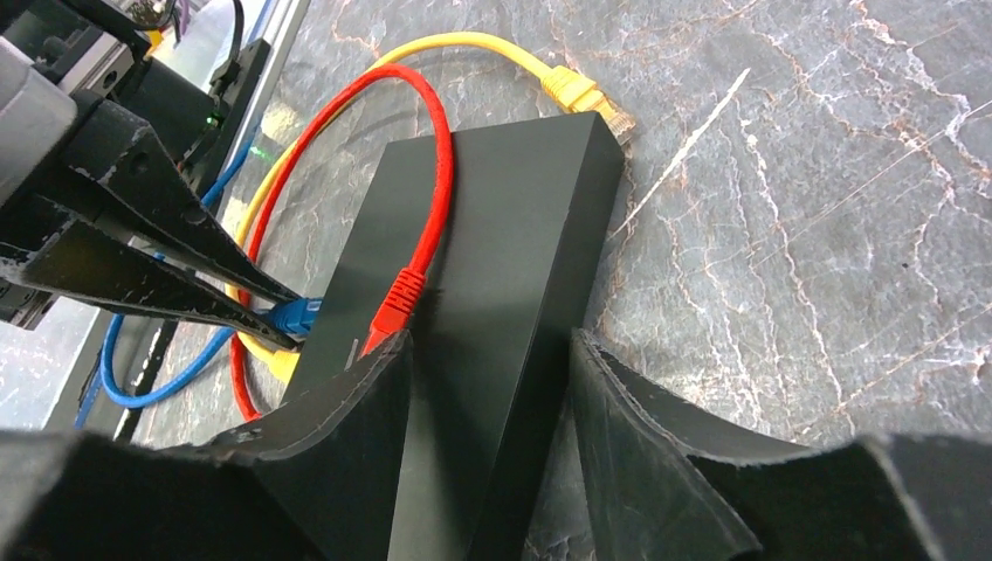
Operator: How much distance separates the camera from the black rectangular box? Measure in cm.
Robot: Approximately 14.9 cm
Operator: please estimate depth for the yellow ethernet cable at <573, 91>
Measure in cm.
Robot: Approximately 18.1 cm
